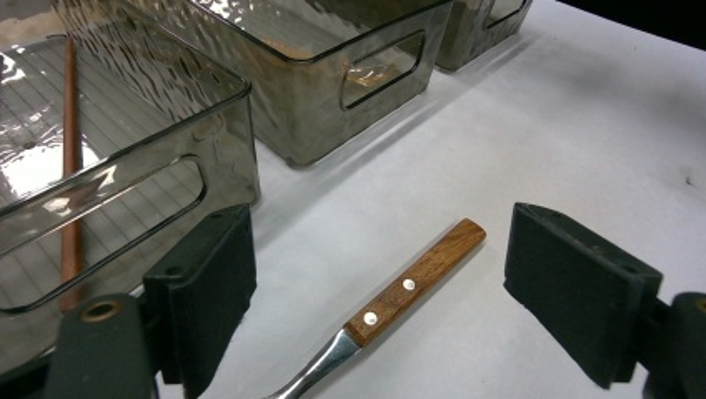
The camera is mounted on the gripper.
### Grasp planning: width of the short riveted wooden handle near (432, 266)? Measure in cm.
1.3 centimeters

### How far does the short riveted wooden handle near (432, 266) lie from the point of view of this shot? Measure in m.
0.184 meters

